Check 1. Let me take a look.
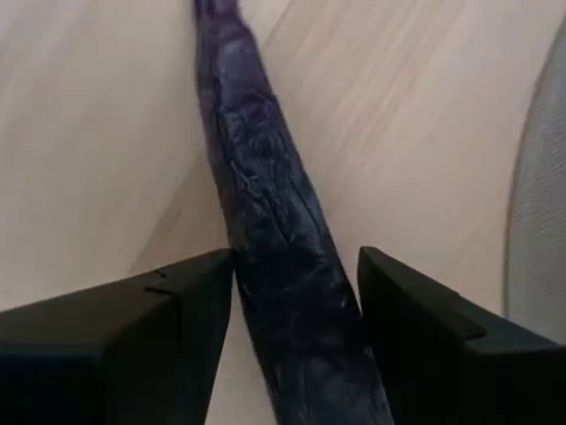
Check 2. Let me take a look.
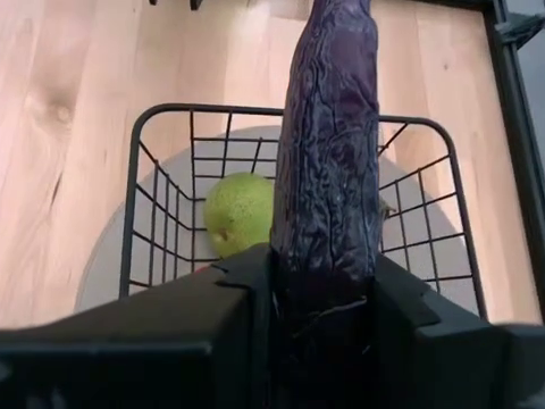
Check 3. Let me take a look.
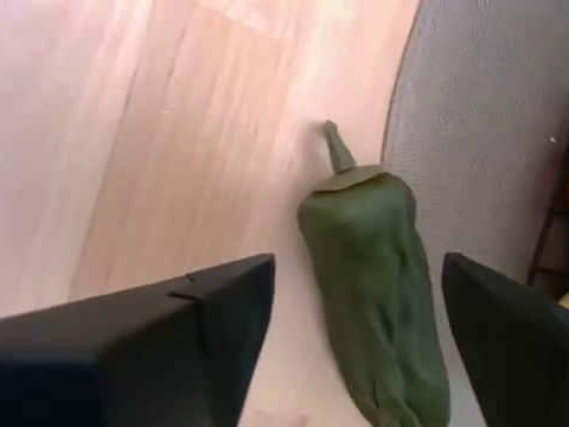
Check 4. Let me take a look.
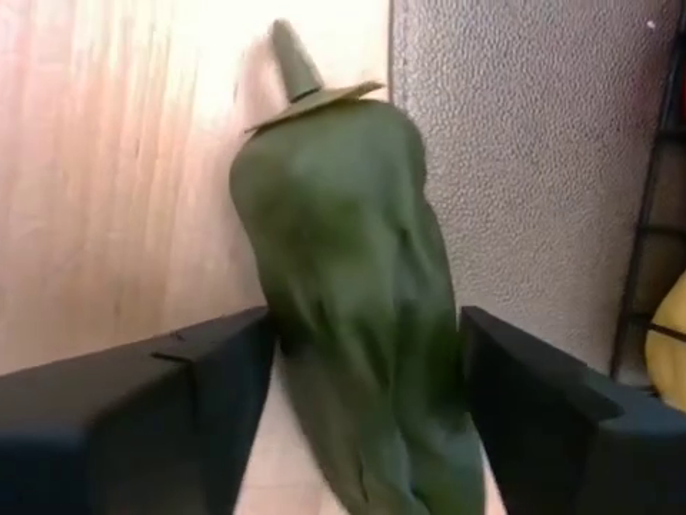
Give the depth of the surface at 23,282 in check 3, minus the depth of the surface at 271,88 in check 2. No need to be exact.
-0.28 metres
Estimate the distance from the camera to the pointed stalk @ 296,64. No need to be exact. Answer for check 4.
0.09 metres
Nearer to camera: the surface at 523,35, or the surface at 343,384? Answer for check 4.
The surface at 343,384
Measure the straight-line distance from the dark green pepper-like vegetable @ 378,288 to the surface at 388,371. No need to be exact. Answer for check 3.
0.03 metres
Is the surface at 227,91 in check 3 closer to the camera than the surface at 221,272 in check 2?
No
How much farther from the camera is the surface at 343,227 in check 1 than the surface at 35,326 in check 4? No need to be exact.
0.04 metres
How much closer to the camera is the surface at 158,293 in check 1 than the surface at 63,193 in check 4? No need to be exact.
0.02 metres
